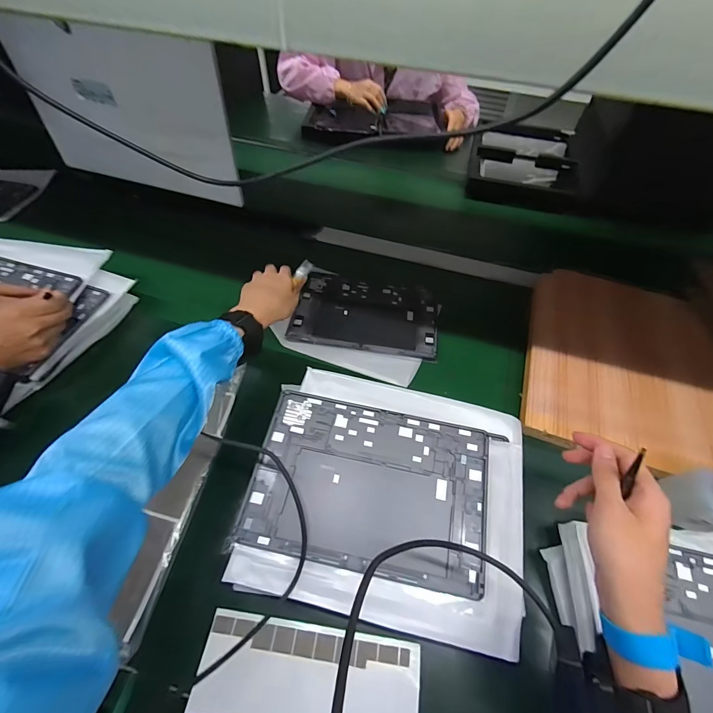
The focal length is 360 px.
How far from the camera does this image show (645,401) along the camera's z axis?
20.15 inches

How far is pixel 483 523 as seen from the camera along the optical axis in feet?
1.258

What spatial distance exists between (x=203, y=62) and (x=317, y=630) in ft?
2.491

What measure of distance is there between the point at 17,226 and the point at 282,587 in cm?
95.4

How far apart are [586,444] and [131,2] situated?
739 mm

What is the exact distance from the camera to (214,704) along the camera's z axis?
37.0cm

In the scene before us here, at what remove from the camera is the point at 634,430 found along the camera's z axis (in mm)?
484

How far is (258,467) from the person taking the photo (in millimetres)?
410

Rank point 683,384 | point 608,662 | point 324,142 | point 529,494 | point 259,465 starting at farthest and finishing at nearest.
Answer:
1. point 324,142
2. point 683,384
3. point 529,494
4. point 259,465
5. point 608,662

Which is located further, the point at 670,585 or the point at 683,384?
the point at 683,384

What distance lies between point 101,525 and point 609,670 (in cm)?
39.4

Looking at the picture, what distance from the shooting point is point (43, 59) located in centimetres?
57.6

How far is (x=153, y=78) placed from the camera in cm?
51.8

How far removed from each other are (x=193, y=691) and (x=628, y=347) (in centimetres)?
71.8

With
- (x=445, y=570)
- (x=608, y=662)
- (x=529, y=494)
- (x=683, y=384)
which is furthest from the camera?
(x=683, y=384)

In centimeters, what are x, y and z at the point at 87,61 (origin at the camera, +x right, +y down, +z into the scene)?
(-42.2, -46.6, 55.2)

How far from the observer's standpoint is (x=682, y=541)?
39.0 cm

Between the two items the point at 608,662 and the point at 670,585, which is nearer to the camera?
the point at 608,662

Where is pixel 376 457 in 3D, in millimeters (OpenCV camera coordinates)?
(25, 116, 418)

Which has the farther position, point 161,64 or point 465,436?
point 161,64

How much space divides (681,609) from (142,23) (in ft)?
3.074

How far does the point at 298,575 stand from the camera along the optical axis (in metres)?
0.363

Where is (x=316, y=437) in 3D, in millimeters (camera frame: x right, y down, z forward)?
(-46, 94, 429)
